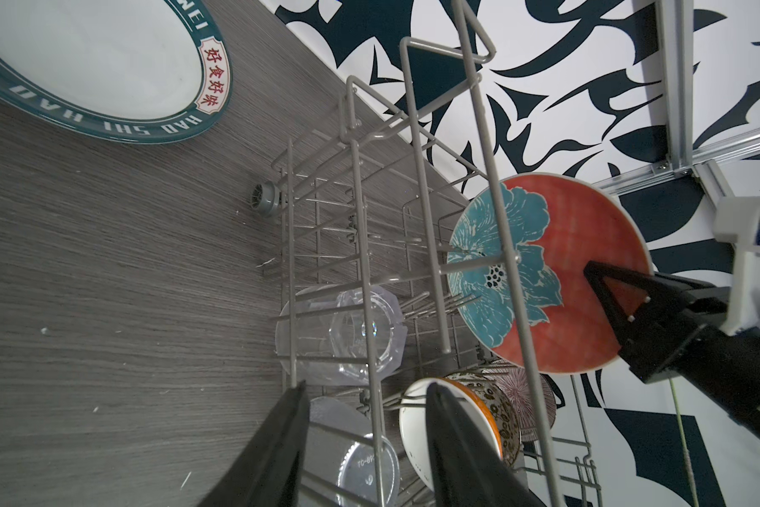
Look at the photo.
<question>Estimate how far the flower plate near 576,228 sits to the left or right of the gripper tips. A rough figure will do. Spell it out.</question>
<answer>Right by twenty-four centimetres</answer>
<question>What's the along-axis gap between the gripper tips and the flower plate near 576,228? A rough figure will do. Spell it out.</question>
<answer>Twenty-three centimetres</answer>
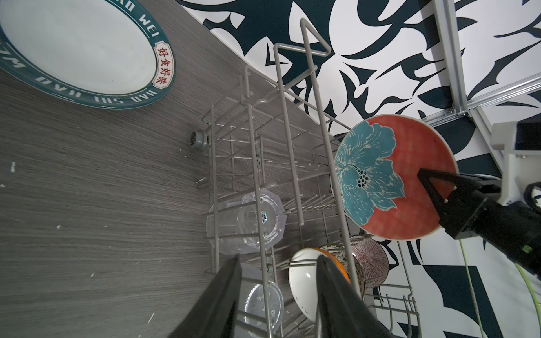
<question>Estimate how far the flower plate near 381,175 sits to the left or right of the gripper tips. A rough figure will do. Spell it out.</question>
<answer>Right by twenty-one centimetres</answer>
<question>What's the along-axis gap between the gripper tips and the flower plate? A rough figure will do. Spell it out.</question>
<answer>Twenty-six centimetres</answer>
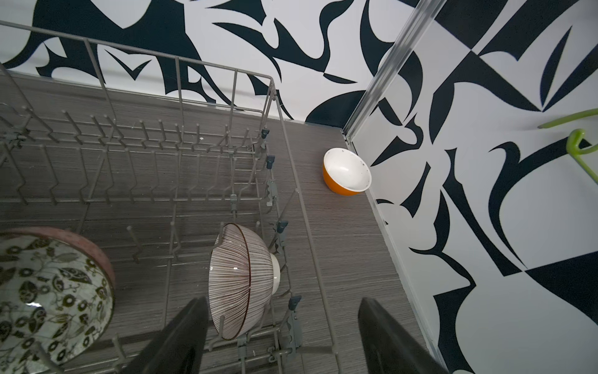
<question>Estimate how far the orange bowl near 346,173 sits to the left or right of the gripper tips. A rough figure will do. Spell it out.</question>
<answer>Right by fourteen centimetres</answer>
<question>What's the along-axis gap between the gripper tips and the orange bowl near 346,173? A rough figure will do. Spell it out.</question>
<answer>Forty-one centimetres</answer>
